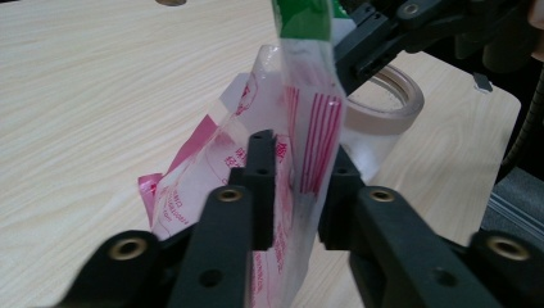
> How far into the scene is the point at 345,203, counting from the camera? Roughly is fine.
81 millimeters
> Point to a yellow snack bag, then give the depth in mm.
No yellow snack bag in view, so I can't say.
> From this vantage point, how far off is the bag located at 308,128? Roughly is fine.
83 millimeters
